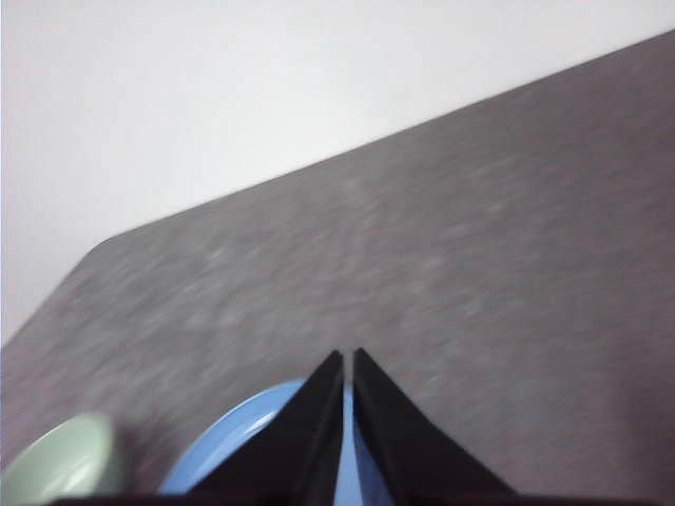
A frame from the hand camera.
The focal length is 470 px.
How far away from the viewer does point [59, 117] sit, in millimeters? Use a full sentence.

Point [59, 117] appears at a camera distance of 814 mm.

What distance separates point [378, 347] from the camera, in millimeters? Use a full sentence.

The distance between the lens and point [378, 347] is 409 mm.

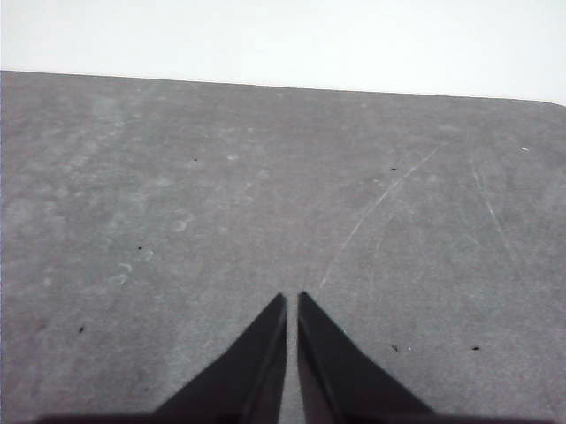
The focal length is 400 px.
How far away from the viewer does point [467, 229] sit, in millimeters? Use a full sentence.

Point [467, 229] appears at a camera distance of 369 mm.

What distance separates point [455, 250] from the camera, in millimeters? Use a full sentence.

The distance between the lens and point [455, 250] is 341 mm.

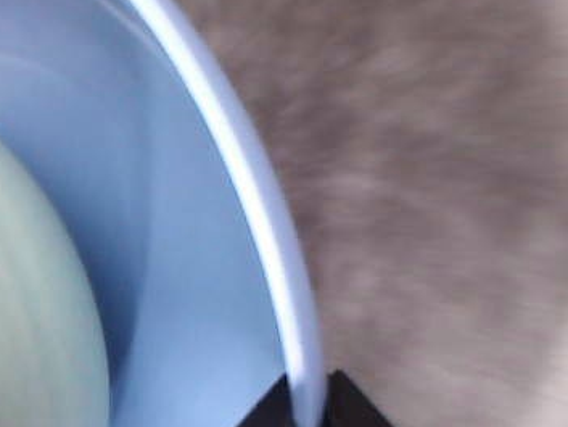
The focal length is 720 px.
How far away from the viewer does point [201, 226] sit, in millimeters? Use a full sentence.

Point [201, 226] appears at a camera distance of 140 mm.

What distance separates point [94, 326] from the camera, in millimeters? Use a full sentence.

The distance between the lens and point [94, 326] is 137 mm.

